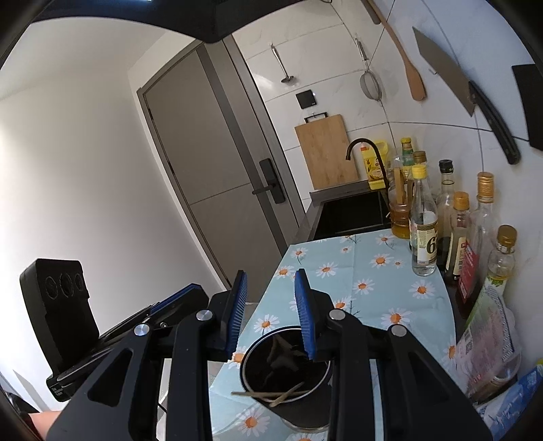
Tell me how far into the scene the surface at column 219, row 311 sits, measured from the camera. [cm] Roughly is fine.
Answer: 9 centimeters
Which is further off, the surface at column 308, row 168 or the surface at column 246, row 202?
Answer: the surface at column 246, row 202
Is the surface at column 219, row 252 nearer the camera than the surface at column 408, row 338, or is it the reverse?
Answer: the surface at column 408, row 338
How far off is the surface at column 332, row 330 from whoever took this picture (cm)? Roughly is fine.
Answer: 8 centimeters
